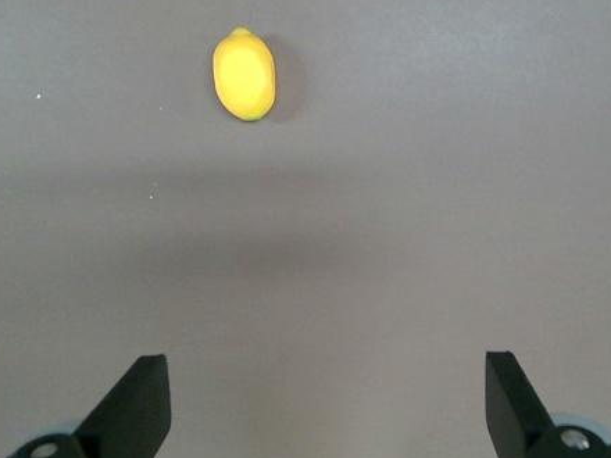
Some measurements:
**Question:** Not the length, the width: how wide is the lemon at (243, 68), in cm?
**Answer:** about 5.7 centimeters

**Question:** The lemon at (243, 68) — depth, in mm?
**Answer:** about 511 millimeters

